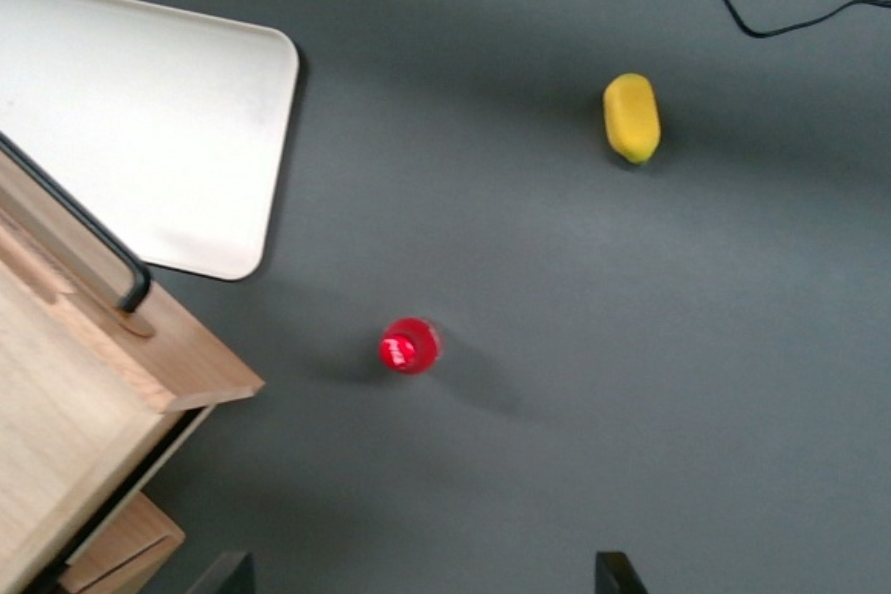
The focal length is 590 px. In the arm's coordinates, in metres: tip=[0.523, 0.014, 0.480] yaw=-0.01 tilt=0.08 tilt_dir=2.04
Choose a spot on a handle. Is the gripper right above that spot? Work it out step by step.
Handle: at (57, 192)
Going straight down, the gripper lands at: (466, 382)
Offset right in the image: about -0.260 m
Offset up in the image: about 0.157 m
Image right, in the arm's axes = (cos(yaw), sin(yaw)) = (cos(-0.01), sin(-0.01)) = (1.000, -0.010)
Image up, in the arm's axes = (-sin(yaw), cos(yaw)) = (0.010, 1.000)
Move = offset right * image right + offset up * image up = -0.260 * (1.000, -0.010) + 0.157 * (0.010, 1.000) = (-0.258, 0.160) m
Goal = tip + move = (0.523, 0.014) + (-0.258, 0.160) = (0.265, 0.174) m
Length of the move = sqrt((-0.258)^2 + 0.160^2) = 0.304 m
Lined up (within 0.02 m)? 0.304 >= 0.02, so no
